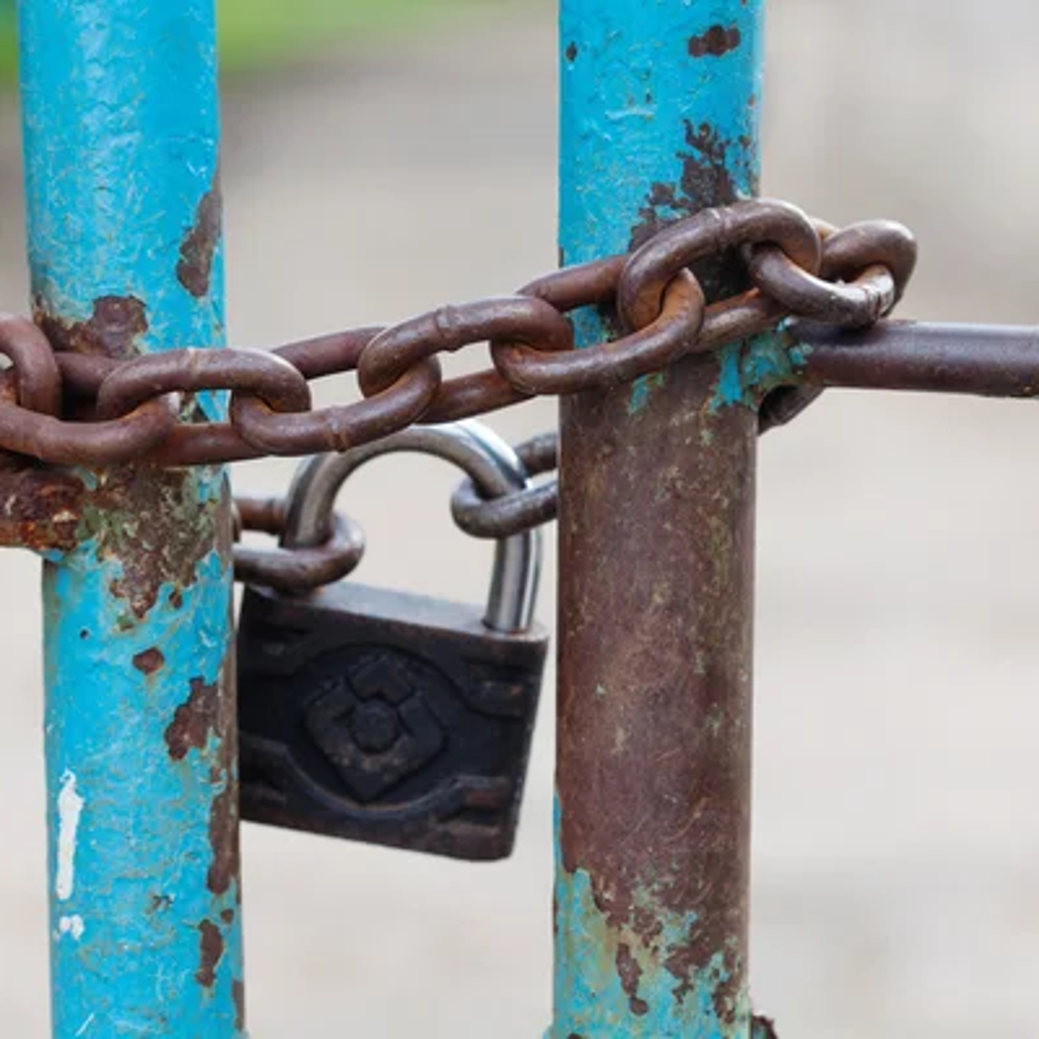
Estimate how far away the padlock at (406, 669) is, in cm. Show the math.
Edges: (419, 425), (419, 853)
Physical size ≈ 9.5 cm
Apparent size = 853 - 425 = 428 px
Focal length ≈ 7100 px
Depth = focal length · physical size / apparent size = 7100 · 9.5 / 428 = 157.6 cm
